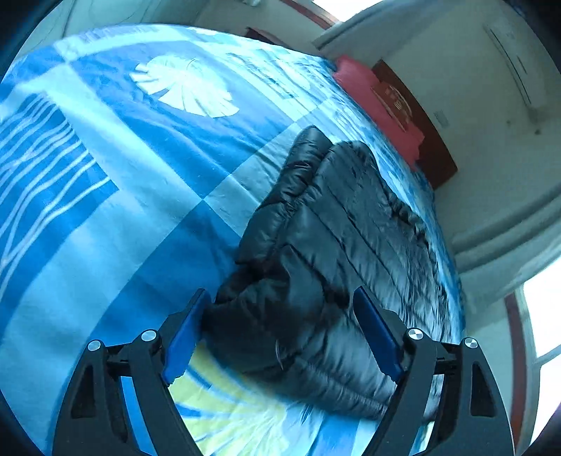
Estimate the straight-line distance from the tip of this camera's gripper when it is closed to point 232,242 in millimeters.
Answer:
47

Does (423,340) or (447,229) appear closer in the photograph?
(423,340)

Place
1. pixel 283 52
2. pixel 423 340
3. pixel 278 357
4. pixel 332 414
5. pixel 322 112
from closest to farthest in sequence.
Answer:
1. pixel 423 340
2. pixel 278 357
3. pixel 332 414
4. pixel 322 112
5. pixel 283 52

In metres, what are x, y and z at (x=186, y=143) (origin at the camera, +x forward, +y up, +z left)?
(0.150, 0.073, 0.077)

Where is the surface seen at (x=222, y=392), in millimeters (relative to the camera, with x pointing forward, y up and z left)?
(97, -93, 35)

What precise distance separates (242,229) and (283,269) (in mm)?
61

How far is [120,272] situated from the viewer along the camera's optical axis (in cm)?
8.9

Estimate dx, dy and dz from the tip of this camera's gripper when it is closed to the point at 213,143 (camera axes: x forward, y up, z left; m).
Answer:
(0.039, 0.114, 0.059)

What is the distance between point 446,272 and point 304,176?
0.899m

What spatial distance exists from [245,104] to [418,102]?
5.585 feet

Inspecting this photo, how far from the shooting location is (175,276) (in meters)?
0.111

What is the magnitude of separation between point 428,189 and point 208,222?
1723mm

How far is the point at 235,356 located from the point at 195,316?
0.032 m

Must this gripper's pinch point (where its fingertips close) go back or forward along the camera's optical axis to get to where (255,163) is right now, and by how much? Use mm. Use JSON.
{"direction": "forward", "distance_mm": 64}

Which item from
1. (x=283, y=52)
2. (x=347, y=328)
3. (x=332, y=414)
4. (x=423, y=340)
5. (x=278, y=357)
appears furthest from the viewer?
(x=283, y=52)

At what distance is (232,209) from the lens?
15.6 centimetres

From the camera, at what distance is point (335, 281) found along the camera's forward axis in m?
0.124

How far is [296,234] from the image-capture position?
4.79 inches

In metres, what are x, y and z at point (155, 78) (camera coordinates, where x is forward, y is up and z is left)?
(0.150, 0.163, 0.132)

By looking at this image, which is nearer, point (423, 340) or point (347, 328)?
point (423, 340)

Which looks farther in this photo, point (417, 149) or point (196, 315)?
point (417, 149)

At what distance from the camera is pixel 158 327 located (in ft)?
0.302

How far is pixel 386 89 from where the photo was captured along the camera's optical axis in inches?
39.96

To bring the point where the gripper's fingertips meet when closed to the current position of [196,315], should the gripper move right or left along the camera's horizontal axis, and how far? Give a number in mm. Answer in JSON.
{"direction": "left", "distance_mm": 40}

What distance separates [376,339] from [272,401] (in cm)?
8.8

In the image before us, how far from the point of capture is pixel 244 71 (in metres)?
0.282

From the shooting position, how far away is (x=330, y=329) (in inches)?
4.12
